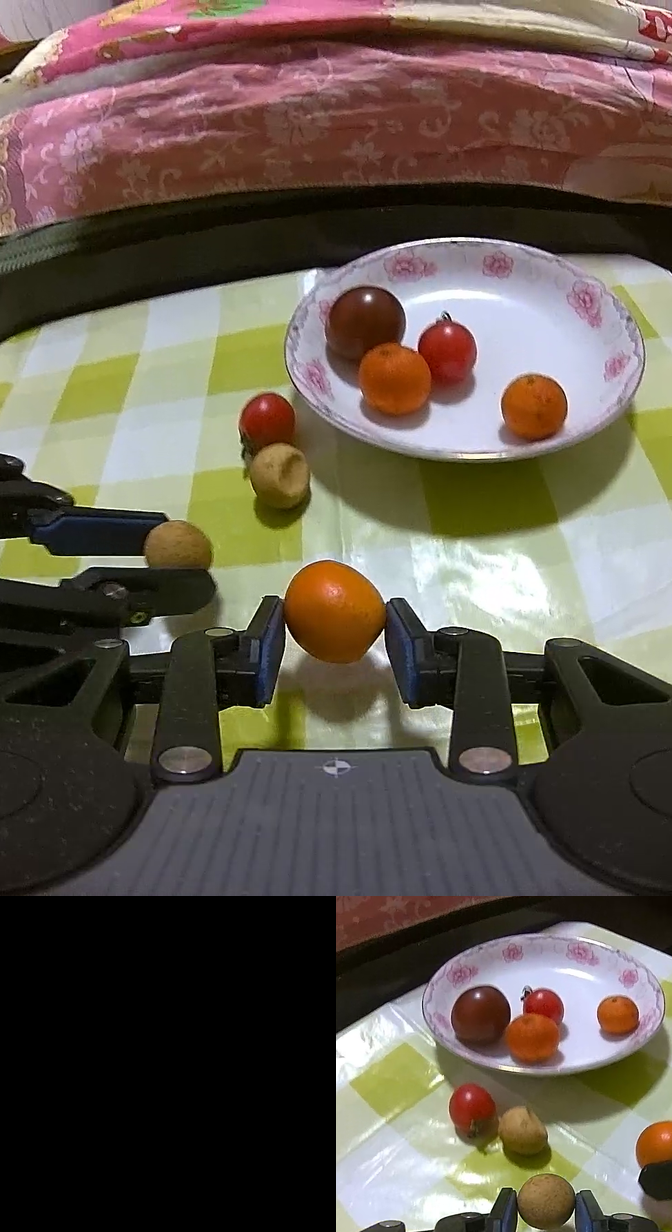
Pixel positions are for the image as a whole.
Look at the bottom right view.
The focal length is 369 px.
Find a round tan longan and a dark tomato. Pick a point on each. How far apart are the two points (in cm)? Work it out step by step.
Round tan longan: pixel (546, 1201), depth: about 14.8 cm
Dark tomato: pixel (480, 1015), depth: about 24.3 cm
Offset across the image: about 11.2 cm
Depth offset = 24.3 - 14.8 = 9.5 cm
Distance = sqrt(offset across the image^2 + depth offset^2) = sqrt(11.2^2 + 9.5^2) = 14.7 cm
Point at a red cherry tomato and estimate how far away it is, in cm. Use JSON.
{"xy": [543, 1005], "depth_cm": 25.9}
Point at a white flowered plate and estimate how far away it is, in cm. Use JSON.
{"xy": [573, 960], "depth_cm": 32.4}
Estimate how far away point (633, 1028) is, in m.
0.262
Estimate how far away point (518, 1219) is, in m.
0.188
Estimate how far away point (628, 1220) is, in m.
0.108
